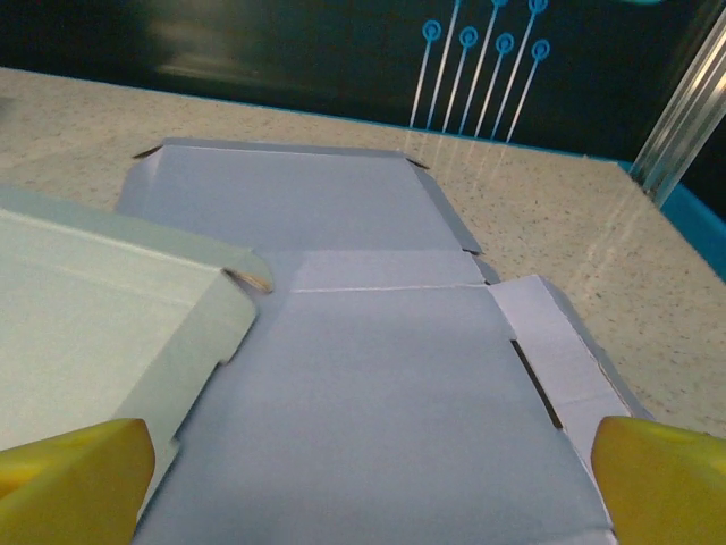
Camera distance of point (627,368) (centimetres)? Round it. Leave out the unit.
24
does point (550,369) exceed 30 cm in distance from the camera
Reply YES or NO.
NO.
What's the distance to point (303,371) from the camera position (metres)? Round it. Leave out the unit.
0.19
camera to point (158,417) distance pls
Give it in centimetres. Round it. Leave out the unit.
16
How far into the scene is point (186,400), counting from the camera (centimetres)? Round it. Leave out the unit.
17
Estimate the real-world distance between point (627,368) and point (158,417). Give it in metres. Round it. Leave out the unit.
0.24
